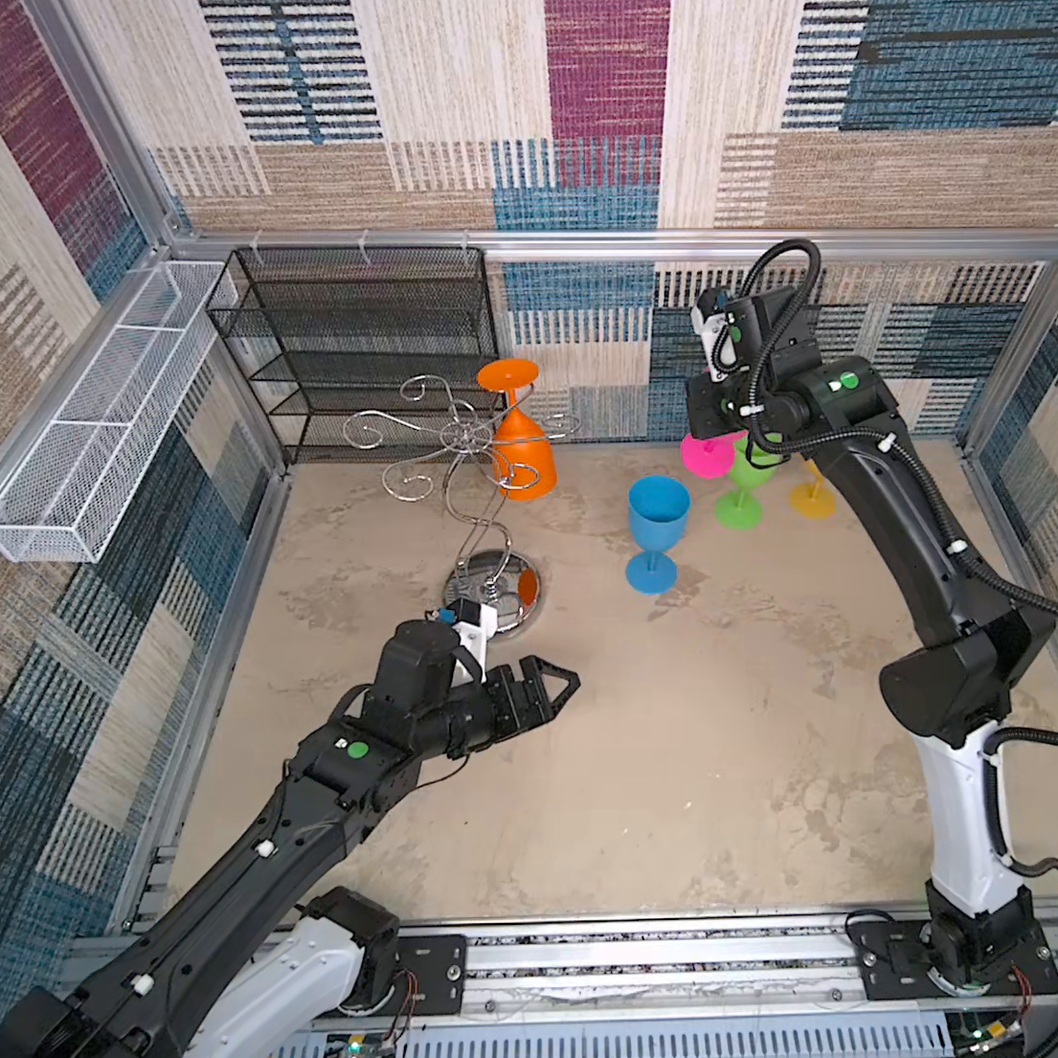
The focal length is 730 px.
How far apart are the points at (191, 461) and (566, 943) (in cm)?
79.6
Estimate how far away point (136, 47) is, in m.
0.790
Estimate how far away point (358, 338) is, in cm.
110.4
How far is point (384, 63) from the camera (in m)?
0.805
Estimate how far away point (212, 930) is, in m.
0.451
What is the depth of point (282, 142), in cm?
87.1
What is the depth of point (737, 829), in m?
0.842
